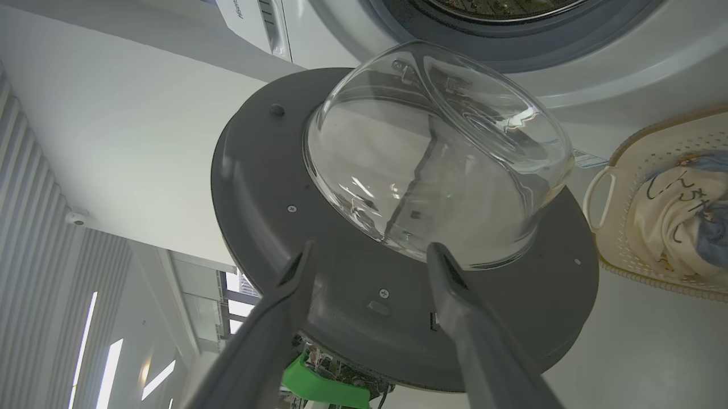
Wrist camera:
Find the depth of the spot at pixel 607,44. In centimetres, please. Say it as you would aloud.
thirty-two centimetres
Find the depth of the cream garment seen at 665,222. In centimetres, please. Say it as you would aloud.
thirty-seven centimetres
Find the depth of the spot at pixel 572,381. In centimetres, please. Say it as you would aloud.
fifty-one centimetres
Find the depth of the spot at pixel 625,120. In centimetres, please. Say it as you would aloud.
forty-two centimetres
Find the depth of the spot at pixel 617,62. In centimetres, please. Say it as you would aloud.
thirty-four centimetres
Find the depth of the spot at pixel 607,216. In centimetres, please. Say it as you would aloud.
forty-two centimetres
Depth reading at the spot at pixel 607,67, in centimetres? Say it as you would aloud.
thirty-five centimetres
